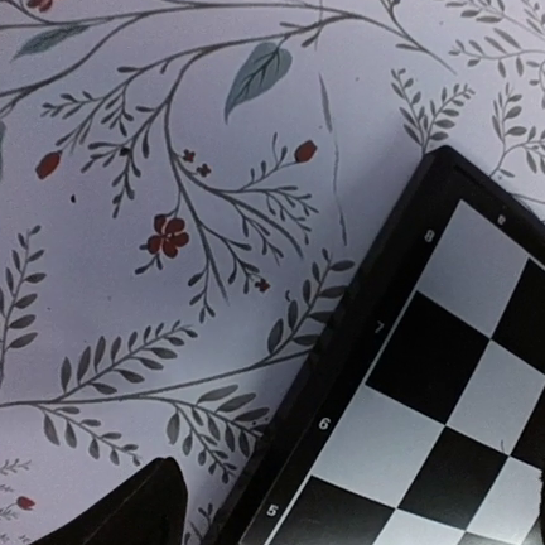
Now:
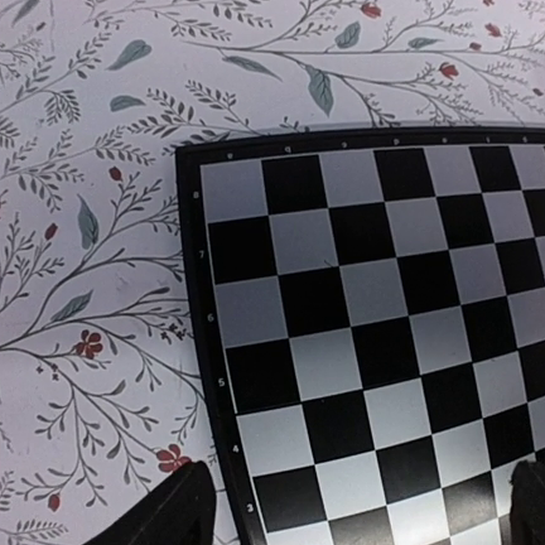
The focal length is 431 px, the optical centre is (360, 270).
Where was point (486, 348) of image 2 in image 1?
out of view
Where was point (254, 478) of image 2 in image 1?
out of view
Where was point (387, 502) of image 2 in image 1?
out of view
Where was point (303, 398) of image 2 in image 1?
out of view
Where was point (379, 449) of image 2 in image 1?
out of view
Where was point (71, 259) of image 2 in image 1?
out of view
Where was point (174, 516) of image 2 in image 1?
on the gripper
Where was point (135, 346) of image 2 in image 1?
out of view
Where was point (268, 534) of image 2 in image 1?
out of view
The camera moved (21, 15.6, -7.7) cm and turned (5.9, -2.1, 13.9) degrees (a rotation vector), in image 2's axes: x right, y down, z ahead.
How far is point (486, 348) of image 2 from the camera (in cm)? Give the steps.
Match in image 1: out of view, so can't triangulate
Estimated depth ~ 23.1 cm
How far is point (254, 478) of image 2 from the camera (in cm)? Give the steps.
Match in image 1: out of view, so can't triangulate
Estimated depth ~ 18.9 cm
